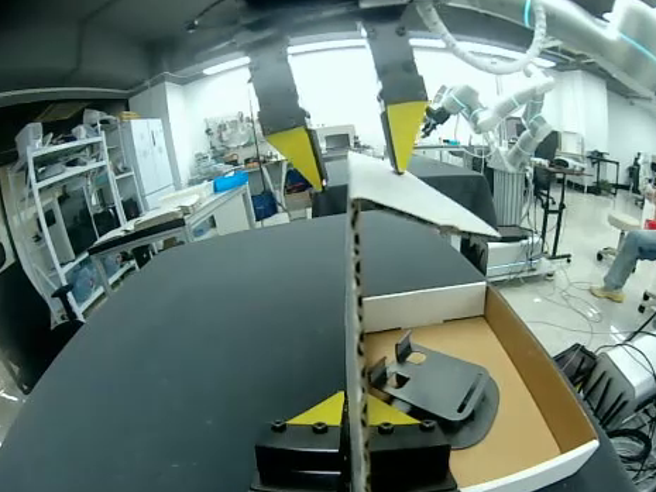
Measure the straight-line distance from the stand at 445,386 to point 251,275.
Options: 579 mm | 365 mm | 919 mm
-> 365 mm
Is the stand at 445,386 located more distant from the camera compared to point 251,275?
Options: Yes | No
-> No
Let me check the distance from point 570,432 to point 579,182.
Options: 5537 mm | 2387 mm | 3635 mm
-> 5537 mm
